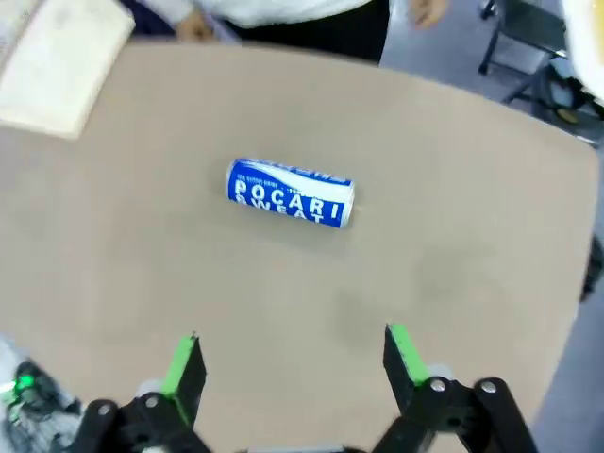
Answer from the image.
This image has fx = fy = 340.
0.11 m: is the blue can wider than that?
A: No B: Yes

A

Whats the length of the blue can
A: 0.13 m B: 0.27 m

A

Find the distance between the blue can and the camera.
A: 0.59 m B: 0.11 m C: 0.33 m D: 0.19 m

C

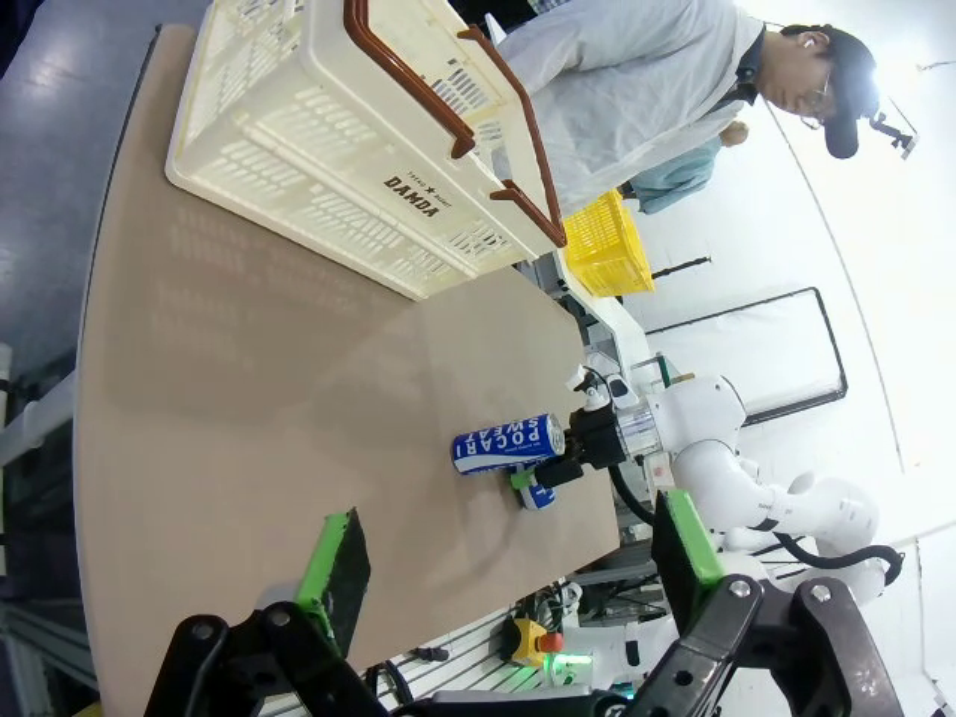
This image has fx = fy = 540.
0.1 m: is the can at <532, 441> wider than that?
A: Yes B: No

B

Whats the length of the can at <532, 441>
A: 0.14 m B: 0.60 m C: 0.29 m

A

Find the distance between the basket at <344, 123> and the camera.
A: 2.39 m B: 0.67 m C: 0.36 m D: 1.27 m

C

